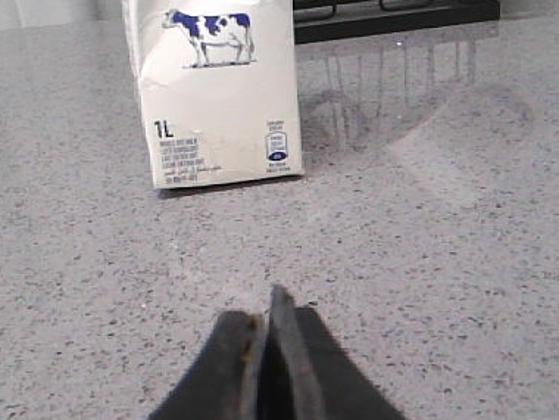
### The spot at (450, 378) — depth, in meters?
I'd say 0.223 m.

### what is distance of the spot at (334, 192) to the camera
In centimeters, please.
Somewhere near 34.1 cm.

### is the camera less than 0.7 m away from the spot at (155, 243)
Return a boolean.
True

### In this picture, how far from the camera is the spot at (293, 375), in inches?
I'd say 3.5 in.

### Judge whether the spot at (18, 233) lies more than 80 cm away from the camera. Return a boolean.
False

